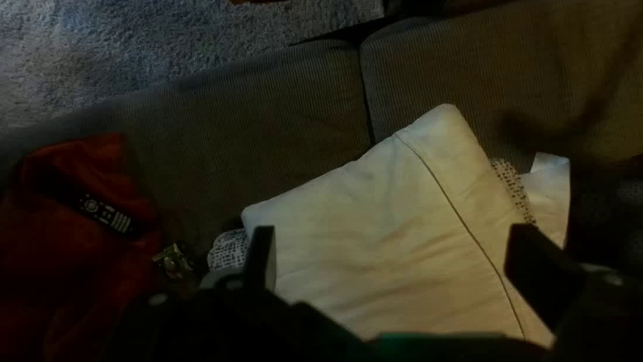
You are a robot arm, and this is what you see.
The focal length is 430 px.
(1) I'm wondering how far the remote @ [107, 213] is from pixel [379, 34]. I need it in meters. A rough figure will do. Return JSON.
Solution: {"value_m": 0.65}
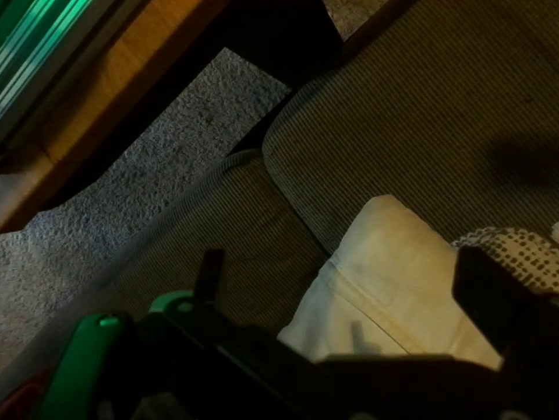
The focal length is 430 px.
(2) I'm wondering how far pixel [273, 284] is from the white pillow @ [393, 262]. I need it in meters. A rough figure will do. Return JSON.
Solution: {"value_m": 0.27}
